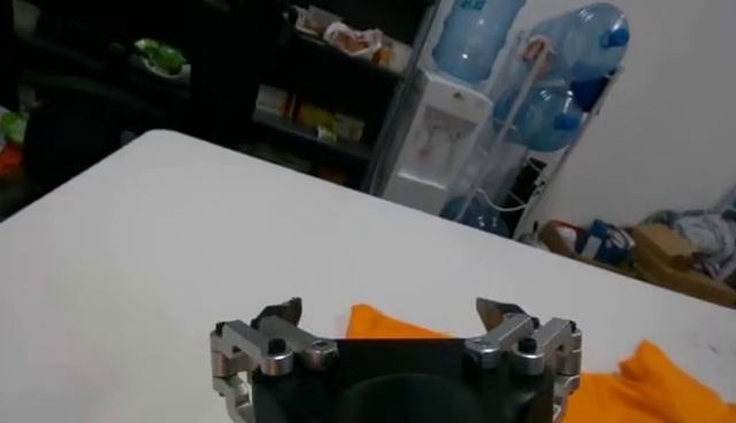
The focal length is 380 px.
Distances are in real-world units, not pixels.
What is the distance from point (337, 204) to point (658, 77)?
2149 mm

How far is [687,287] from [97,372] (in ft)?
8.33

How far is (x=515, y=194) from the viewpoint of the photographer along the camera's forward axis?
200.6 cm

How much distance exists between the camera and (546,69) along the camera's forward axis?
1.56 m

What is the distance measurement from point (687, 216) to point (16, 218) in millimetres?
2888

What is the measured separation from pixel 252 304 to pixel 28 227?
188 millimetres

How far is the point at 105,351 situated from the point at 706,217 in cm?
288.4

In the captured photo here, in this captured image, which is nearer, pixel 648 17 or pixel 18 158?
pixel 18 158

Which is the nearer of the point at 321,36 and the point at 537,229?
the point at 321,36

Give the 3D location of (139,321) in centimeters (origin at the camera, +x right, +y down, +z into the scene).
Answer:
(-16.6, 7.6, 26.7)

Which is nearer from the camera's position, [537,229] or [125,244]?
[125,244]

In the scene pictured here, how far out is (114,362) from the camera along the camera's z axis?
9.34 inches

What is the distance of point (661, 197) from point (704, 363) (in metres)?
2.19

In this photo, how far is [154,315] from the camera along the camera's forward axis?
0.905ft

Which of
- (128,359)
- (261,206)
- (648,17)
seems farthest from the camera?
(648,17)

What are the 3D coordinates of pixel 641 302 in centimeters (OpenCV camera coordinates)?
(43.2, 14.1, 59.8)

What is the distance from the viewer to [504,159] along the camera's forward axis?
205.7cm

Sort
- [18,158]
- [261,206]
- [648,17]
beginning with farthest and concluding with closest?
1. [648,17]
2. [18,158]
3. [261,206]

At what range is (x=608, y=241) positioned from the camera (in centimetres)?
208.7

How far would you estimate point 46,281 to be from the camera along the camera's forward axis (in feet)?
0.88

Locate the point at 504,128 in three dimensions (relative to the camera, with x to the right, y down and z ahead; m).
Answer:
(0.569, -0.371, 1.612)

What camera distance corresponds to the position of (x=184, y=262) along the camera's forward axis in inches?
12.99

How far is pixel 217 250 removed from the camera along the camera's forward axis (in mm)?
358
